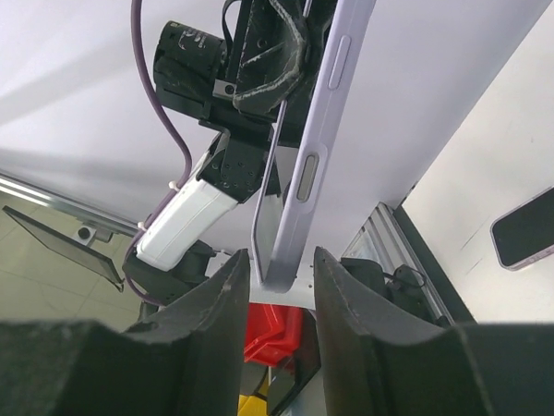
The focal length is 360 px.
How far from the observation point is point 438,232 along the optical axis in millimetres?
596

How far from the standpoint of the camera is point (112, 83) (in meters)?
0.690

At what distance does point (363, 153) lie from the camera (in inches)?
30.03

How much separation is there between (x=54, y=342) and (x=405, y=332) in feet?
0.182

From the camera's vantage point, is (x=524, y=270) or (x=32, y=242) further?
(x=32, y=242)

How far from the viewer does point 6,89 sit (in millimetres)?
697

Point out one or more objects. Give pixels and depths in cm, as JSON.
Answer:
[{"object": "case", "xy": [335, 69], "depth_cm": 11.8}]

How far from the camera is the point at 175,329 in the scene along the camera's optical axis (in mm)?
71

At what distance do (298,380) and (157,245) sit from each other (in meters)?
0.517

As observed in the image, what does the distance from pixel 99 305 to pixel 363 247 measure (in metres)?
2.630

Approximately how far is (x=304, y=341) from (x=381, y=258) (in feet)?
0.945

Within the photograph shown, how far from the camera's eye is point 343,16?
114 millimetres

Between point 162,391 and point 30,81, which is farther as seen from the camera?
point 30,81

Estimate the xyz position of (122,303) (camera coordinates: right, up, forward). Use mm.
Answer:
(-1234, -764, 2880)

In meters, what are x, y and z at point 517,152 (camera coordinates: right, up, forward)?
(0.343, 0.080, 0.503)

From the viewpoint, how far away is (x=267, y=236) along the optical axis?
16.1cm

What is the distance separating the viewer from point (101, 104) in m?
0.710

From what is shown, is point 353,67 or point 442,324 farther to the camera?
point 442,324
